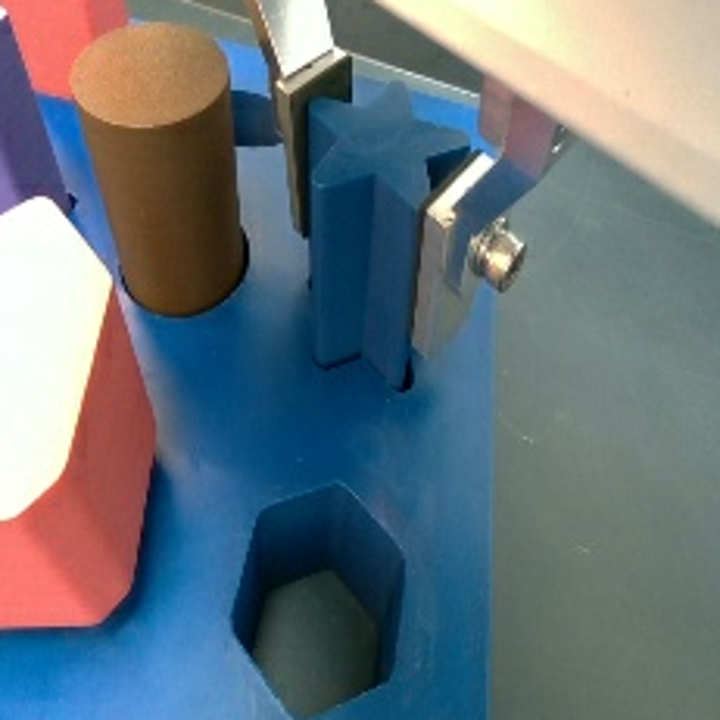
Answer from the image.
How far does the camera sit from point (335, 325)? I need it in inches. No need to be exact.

6 in

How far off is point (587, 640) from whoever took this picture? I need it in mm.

171 mm

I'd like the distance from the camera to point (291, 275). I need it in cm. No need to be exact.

17 cm

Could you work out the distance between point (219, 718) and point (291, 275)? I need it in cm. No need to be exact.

10 cm

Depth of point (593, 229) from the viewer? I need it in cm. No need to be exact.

28 cm

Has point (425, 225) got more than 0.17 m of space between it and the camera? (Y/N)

N

